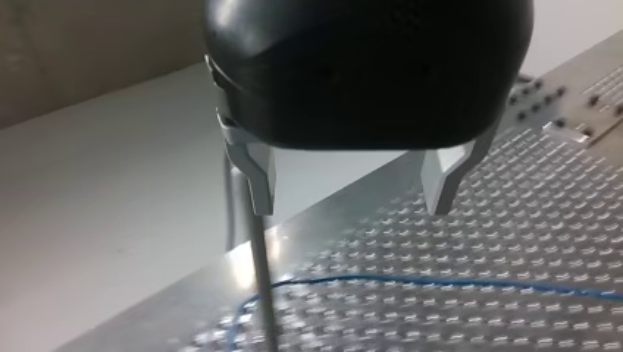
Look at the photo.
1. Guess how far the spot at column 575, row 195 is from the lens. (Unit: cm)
40.7
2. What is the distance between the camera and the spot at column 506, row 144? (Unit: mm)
478
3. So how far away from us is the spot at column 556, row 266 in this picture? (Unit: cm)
34.3
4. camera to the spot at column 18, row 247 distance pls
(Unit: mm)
1449
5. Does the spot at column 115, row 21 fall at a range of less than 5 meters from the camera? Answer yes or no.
yes
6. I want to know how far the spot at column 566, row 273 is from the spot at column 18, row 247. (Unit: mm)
1607
